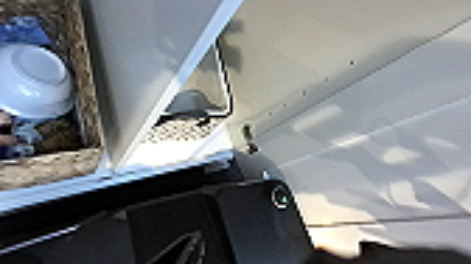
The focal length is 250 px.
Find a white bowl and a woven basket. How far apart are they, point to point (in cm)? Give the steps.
White bowl: at (32, 80), depth ≈ 50.8 cm
Woven basket: at (85, 99), depth ≈ 52.3 cm
Offset across the image ≈ 10.8 cm
Depth offset = 52.3 − 50.8 = 1.5 cm
Straight-line distance = √(offset across the image² + depth offset²) = √(10.8² + 1.5²) = 10.9 cm
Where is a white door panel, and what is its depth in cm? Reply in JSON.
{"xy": [351, 105], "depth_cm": 52.5}
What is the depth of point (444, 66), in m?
0.397
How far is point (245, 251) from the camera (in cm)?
55.1
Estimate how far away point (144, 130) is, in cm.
41.6
